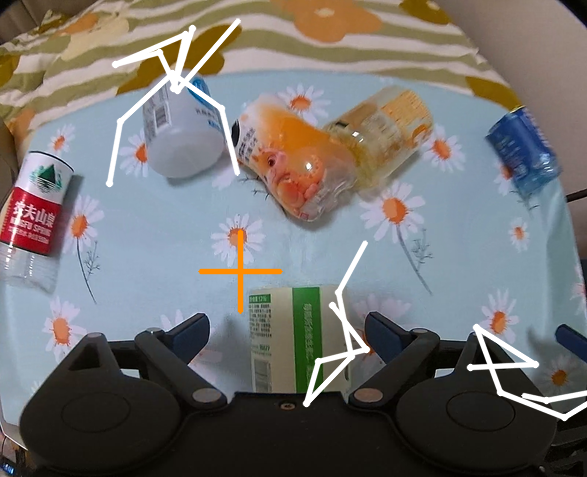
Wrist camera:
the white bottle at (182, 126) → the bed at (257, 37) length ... 0.444 meters.
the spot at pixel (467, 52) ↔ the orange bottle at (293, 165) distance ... 0.713 meters.
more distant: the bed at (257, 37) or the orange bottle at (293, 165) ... The bed.
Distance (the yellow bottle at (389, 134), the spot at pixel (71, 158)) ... 0.316 meters.
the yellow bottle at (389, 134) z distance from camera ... 0.168 meters.
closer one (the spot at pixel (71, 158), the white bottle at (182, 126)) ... The white bottle at (182, 126).
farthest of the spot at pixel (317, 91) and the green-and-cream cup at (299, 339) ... The spot at pixel (317, 91).
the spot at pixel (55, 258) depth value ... 0.201 meters.
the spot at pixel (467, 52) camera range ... 0.441 meters.
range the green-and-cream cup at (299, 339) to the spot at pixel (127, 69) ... 0.734 meters.
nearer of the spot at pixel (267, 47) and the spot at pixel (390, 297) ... The spot at pixel (390, 297).
